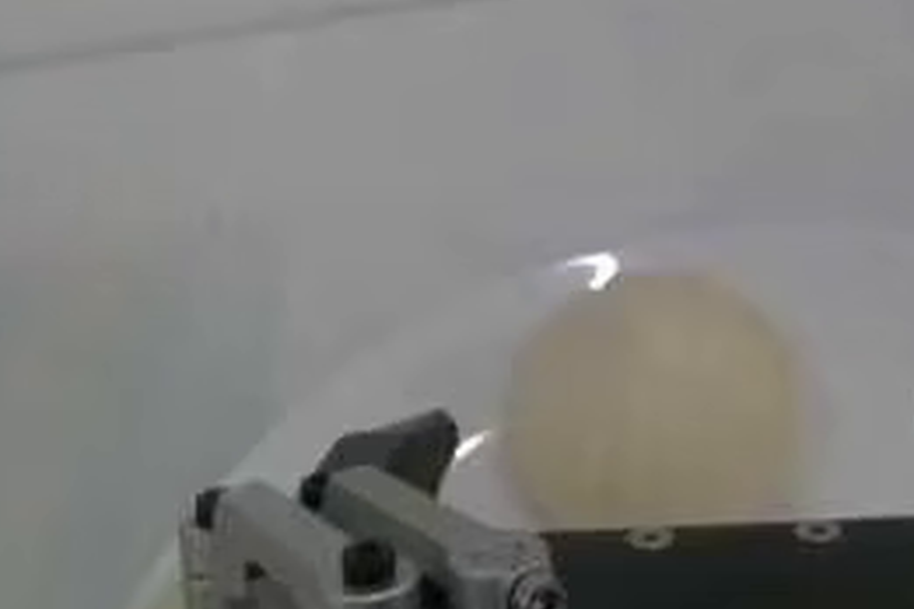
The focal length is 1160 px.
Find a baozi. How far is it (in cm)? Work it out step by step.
Location: (660, 386)
Edges: (501, 404), (802, 394)
Apparent size = sqrt((802 - 501)^2 + (404 - 394)^2) = 301 px
Actual size ≈ 9.0 cm
Depth = focal length * actual size / apparent size = 1160 * 9.0 / 301 = 34.7 cm
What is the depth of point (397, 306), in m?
0.400
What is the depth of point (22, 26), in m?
0.573
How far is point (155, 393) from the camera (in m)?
0.371
